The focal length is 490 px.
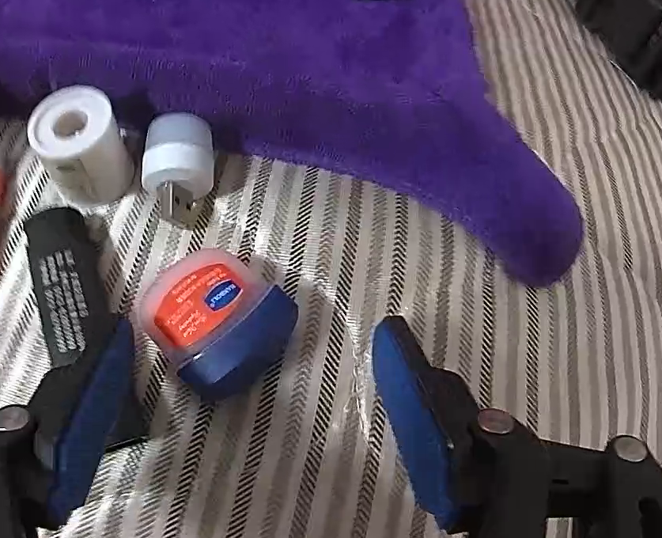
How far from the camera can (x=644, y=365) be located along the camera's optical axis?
14.8 centimetres

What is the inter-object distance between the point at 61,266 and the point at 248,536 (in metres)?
0.094

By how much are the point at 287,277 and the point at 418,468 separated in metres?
0.078

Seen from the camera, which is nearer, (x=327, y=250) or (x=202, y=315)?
(x=202, y=315)

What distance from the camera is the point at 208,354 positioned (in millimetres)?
117

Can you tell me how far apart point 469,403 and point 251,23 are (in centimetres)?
18.1

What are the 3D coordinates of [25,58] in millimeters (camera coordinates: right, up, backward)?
(-103, 70, -130)

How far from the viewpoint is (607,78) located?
21.9cm

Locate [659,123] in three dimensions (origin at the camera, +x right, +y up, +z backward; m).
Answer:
(0.180, 0.068, -0.211)

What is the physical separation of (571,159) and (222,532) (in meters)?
0.187

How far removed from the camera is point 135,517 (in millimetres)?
112

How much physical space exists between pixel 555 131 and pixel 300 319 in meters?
0.139

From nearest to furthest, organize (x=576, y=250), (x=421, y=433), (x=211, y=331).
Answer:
(x=421, y=433)
(x=211, y=331)
(x=576, y=250)

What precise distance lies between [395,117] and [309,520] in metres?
0.116

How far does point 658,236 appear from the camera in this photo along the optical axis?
17.4 cm

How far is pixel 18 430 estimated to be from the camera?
2.58 inches

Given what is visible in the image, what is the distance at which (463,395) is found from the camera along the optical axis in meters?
0.090

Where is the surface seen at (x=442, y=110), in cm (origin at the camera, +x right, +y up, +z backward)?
(3.4, 4.6, -13.7)

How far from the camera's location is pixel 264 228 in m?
0.154

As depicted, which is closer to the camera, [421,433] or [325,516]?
[421,433]

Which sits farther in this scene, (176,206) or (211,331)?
(176,206)

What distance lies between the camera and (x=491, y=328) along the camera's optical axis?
0.486ft

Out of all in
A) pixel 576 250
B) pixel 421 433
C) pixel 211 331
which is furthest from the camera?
pixel 576 250
